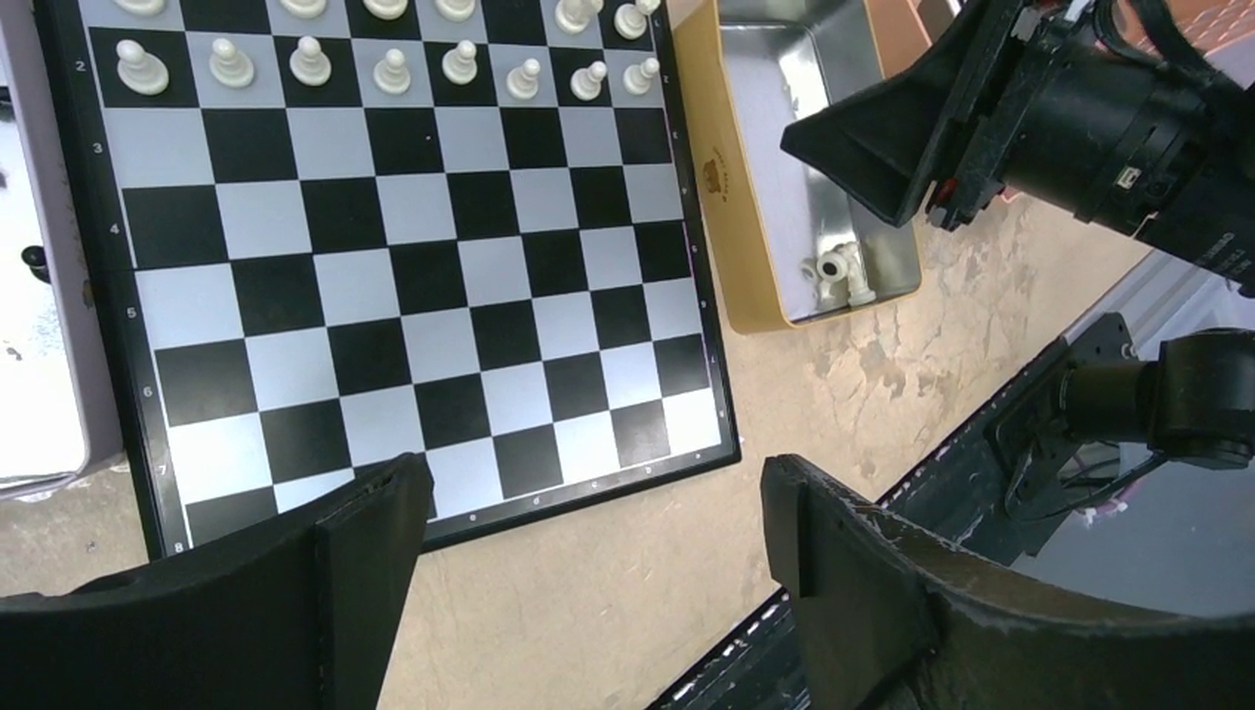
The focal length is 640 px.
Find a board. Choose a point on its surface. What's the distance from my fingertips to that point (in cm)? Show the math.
Where the fingertips would meet: at (603, 468), depth ≈ 14.8 cm
Board: at (403, 269), depth ≈ 29.1 cm
Ahead = object depth - fingertip depth = 29.1 - 14.8 = 14.3 cm
Right of the fingertips ≈ -9.9 cm
Down from the fingertips ≈ -6.7 cm
Distance = sqrt(ahead^2 + right^2 + down^2) = sqrt(14.3^2 + (-9.9)^2 + (-6.7)^2) = 18.6 cm
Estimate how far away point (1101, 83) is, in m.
0.226
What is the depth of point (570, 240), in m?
0.328
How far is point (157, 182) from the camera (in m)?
0.252
